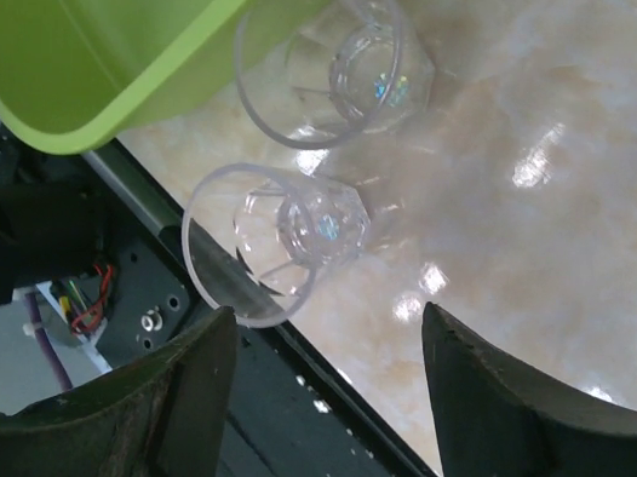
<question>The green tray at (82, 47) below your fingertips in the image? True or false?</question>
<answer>False.</answer>
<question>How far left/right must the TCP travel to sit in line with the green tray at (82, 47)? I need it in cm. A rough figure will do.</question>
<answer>For the green tray at (82, 47): 15 cm left.</answer>
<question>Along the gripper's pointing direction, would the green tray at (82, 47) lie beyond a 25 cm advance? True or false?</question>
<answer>false</answer>
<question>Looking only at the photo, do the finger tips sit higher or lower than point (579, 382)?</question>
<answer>In the photo, the finger tips appear higher than point (579, 382).</answer>
